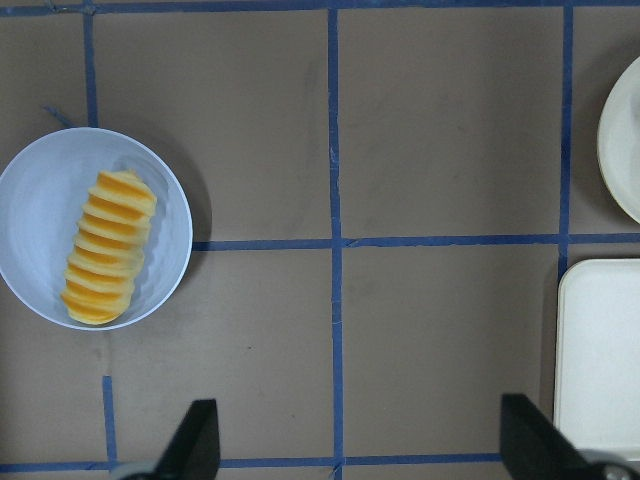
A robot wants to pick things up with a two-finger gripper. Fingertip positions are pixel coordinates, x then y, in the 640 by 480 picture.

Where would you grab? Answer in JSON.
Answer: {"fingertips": [[71, 233], [153, 257]]}

